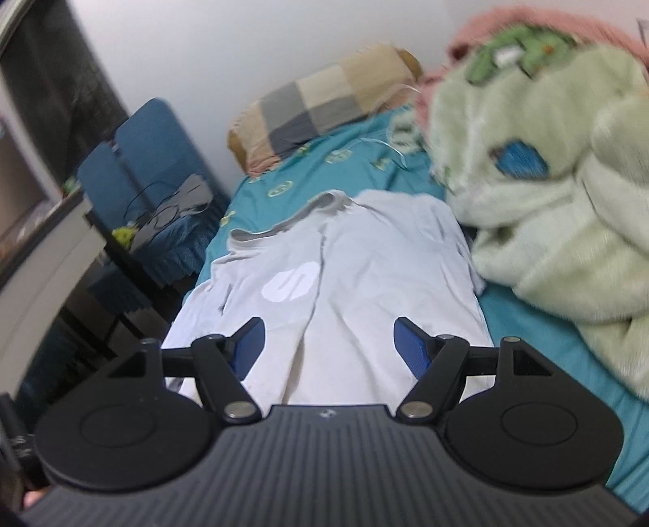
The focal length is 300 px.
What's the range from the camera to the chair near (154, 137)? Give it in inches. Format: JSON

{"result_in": 47.2}

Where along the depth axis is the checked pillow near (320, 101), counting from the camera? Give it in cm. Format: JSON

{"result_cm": 96.5}

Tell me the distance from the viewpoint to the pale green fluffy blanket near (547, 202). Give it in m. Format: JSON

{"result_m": 0.241}

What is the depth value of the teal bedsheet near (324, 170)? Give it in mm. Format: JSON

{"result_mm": 783}

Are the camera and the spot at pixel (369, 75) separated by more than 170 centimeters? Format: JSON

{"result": false}

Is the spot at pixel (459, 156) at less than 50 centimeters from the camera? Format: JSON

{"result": true}

